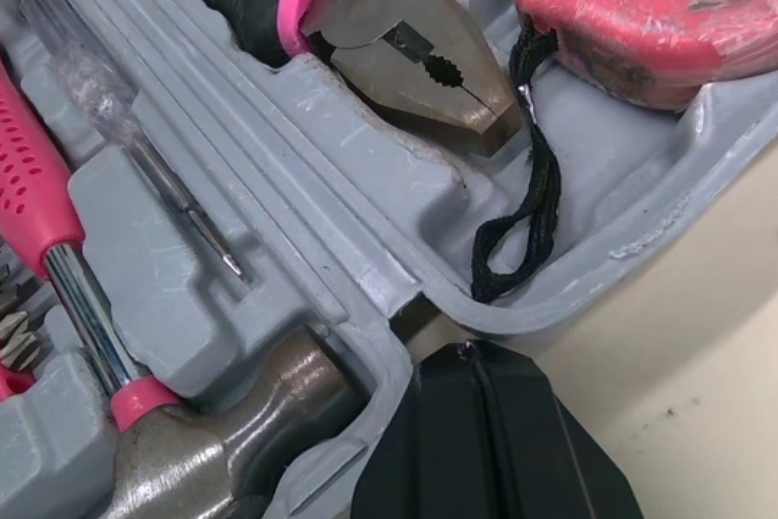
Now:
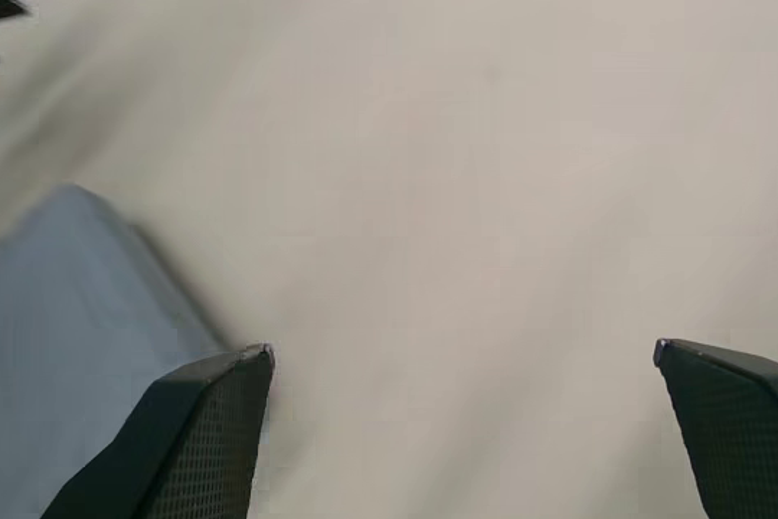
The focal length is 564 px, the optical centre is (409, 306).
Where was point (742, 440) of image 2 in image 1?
on the gripper
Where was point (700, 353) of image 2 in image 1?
on the gripper
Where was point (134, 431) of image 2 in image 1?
on the gripper
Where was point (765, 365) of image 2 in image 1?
on the gripper
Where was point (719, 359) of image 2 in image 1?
on the gripper
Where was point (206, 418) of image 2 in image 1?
on the gripper
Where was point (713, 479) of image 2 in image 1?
on the gripper
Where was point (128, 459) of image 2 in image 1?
on the gripper
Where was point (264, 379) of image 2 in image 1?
on the gripper
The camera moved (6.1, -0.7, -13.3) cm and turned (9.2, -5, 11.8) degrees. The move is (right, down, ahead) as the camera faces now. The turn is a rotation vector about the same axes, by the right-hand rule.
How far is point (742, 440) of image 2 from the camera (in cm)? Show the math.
In image 1: it moves with the camera, so can't triangulate
Estimated depth ≈ 7.6 cm
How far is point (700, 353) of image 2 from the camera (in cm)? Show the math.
In image 1: it moves with the camera, so can't triangulate
Estimated depth ≈ 8.8 cm
